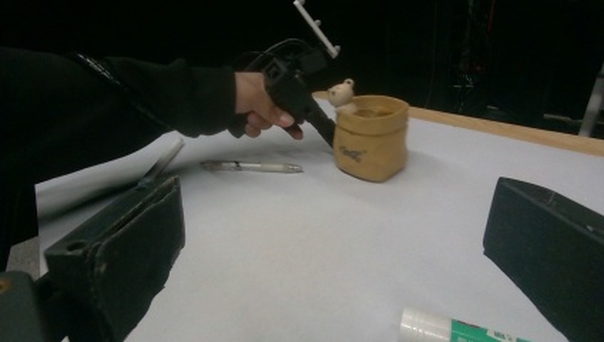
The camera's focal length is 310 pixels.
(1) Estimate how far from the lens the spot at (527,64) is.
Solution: 1559 millimetres
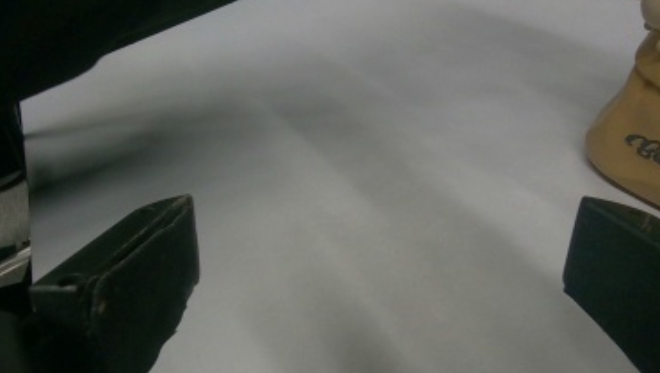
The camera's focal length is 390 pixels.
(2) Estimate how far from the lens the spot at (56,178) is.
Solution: 301 millimetres
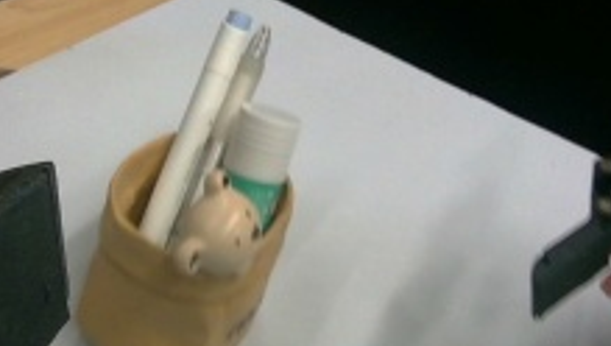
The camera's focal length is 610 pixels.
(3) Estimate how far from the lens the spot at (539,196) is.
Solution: 431 millimetres
